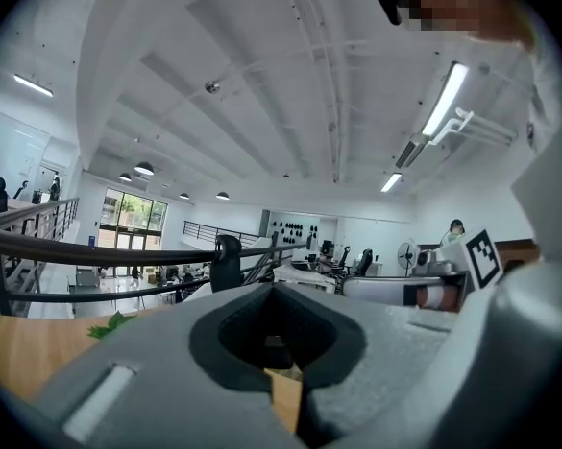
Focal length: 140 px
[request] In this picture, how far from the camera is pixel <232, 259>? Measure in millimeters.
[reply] about 1069 millimeters
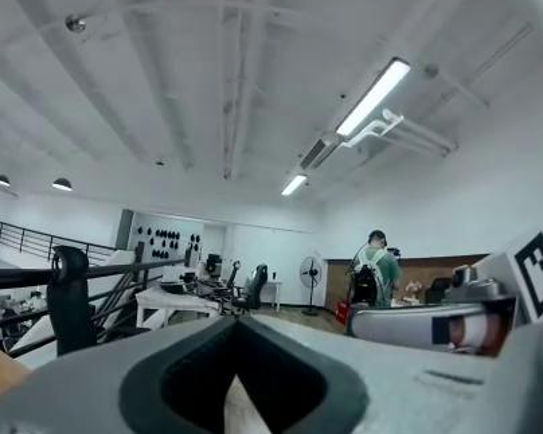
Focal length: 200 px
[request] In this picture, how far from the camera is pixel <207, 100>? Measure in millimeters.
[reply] about 2944 millimeters
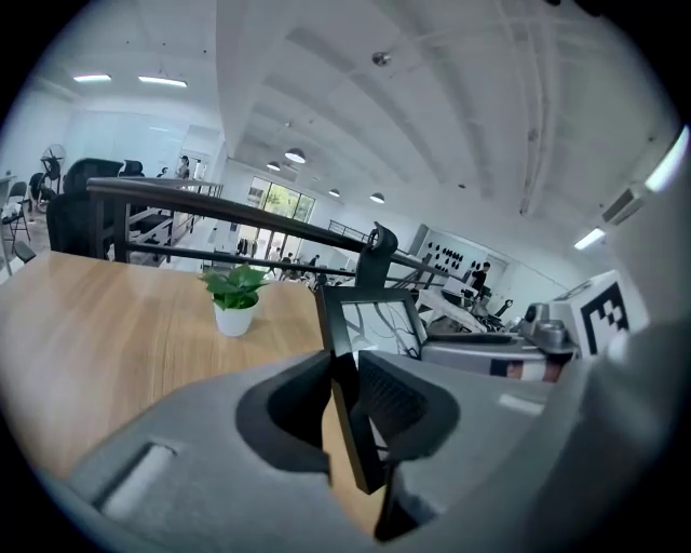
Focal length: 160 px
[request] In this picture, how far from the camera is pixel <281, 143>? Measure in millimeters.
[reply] about 4886 millimeters
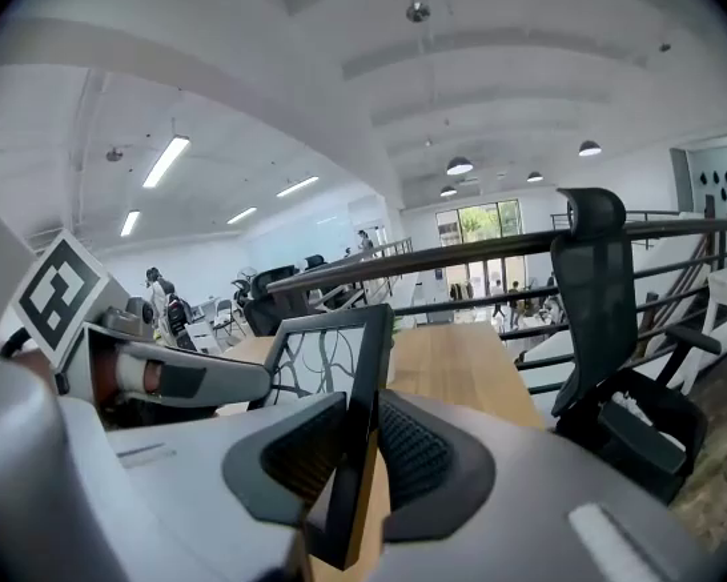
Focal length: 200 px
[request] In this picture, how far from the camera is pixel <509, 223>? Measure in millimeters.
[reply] about 6051 millimeters
